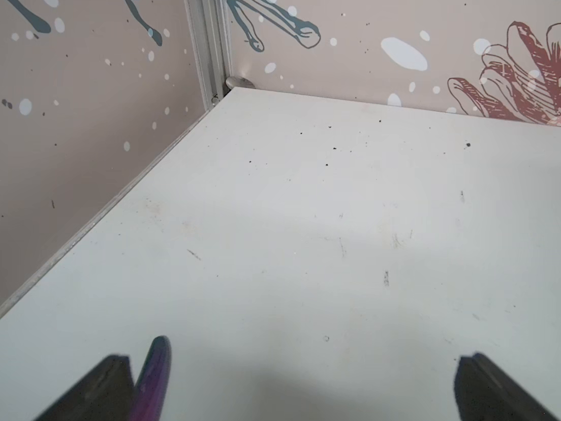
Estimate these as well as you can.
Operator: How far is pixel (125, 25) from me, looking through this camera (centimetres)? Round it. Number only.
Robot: 36
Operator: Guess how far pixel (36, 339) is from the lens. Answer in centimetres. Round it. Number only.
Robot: 23
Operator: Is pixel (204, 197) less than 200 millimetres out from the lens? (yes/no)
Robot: No.
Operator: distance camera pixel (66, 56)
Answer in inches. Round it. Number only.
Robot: 12
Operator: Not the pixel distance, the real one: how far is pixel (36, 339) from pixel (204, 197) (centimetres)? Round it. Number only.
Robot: 15
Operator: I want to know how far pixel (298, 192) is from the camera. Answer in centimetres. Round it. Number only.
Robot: 31
